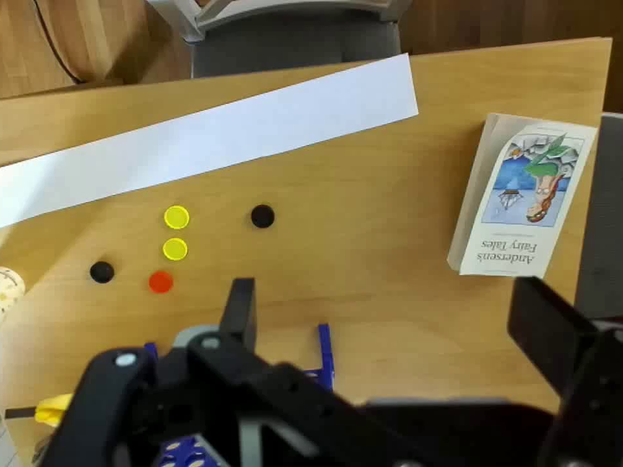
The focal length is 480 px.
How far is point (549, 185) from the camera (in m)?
0.570
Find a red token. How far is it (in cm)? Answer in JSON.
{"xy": [160, 281], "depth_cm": 68.1}
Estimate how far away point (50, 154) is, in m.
0.611
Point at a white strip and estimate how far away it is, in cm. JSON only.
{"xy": [190, 146], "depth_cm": 60.8}
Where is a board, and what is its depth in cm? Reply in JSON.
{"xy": [325, 363], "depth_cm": 66.9}
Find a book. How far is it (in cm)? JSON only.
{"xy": [520, 201], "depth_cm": 57.2}
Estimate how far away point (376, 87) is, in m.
0.581
